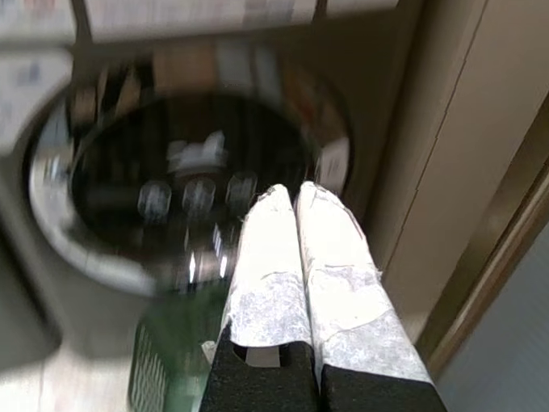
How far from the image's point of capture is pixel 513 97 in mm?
840

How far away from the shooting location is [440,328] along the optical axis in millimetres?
667

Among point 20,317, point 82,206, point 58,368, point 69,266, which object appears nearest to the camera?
point 82,206

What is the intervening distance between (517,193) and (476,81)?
401 mm

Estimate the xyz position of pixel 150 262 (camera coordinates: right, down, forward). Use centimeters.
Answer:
(-23.3, 10.7, 97.5)

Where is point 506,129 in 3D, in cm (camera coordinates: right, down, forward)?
(38.6, -12.7, 88.8)

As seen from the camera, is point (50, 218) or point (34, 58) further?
point (50, 218)

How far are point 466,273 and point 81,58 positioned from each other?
0.53 metres

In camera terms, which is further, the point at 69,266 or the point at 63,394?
the point at 63,394

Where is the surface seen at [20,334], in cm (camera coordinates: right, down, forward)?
(-55.7, 28.3, 111.5)

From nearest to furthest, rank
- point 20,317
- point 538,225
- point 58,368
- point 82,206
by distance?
point 538,225
point 82,206
point 20,317
point 58,368

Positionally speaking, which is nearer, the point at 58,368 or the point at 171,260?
the point at 171,260

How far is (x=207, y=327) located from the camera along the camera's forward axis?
101.5 centimetres

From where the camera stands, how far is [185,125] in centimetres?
78.2

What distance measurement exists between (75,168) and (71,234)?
0.15 metres

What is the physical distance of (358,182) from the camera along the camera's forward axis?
38.64 inches

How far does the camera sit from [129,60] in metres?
0.67

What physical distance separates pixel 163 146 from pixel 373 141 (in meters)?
0.36

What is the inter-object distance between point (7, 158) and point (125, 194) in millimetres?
185

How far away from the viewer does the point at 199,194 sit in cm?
89.3

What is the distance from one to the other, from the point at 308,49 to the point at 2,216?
22.33 inches

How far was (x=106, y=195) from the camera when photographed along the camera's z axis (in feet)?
2.76

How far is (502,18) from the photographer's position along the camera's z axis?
738 mm
